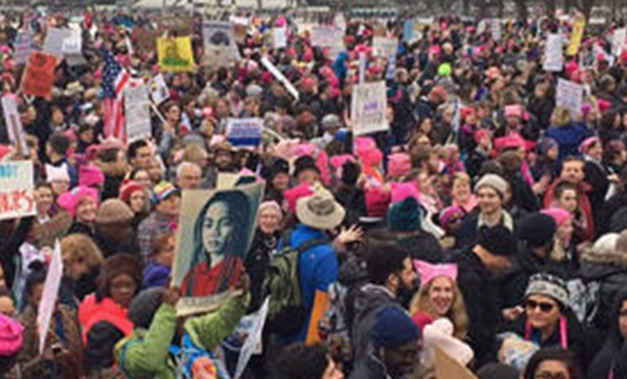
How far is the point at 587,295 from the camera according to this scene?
6.67 metres

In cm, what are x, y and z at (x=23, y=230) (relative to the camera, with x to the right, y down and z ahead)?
(-211, 30, 876)

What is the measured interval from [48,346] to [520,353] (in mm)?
2243

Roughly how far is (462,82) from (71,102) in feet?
21.7

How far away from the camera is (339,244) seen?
24.9 ft

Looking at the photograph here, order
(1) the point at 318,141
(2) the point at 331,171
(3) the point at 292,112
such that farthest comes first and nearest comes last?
(3) the point at 292,112 > (1) the point at 318,141 > (2) the point at 331,171

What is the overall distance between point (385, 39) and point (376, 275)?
1917cm

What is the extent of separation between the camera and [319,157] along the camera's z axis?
10940 mm

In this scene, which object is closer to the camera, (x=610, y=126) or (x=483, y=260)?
(x=483, y=260)

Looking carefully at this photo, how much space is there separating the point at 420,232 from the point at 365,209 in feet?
5.40

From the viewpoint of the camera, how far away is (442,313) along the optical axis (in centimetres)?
618

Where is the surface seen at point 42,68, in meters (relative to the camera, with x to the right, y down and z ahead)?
(-3.46, -1.55, 15.39)

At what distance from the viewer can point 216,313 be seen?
581 centimetres

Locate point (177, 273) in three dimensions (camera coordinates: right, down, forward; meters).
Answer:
(-0.61, 0.38, 5.47)

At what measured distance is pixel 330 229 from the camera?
7859 millimetres

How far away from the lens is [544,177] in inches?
444

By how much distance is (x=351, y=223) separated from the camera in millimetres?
9033

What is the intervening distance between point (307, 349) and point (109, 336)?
65.6 inches

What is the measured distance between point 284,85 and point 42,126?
182 inches

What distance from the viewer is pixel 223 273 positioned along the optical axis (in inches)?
227

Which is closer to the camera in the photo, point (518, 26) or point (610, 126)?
point (610, 126)

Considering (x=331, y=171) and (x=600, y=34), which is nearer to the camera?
(x=331, y=171)

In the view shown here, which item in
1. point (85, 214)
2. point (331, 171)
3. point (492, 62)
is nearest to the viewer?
point (85, 214)
